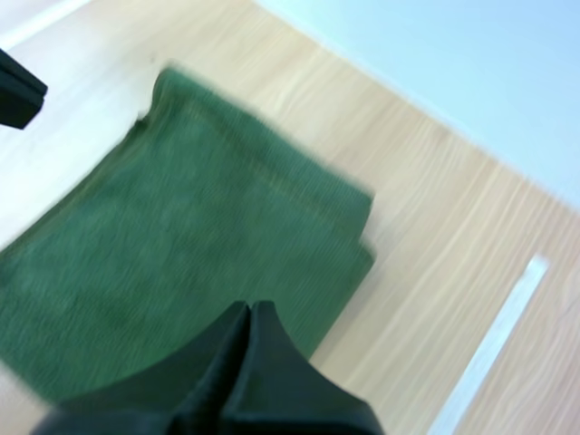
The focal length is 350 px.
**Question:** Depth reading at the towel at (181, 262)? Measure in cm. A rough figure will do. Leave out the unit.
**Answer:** 22

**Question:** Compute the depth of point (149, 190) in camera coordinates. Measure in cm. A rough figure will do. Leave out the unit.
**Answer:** 24

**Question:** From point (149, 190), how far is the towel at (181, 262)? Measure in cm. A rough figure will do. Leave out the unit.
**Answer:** 6

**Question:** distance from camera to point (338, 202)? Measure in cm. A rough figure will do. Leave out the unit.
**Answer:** 24

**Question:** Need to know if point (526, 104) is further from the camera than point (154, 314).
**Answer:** Yes.

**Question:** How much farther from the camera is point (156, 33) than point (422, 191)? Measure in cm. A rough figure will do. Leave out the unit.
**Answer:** 5

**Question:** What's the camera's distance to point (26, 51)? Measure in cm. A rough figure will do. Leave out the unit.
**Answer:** 29

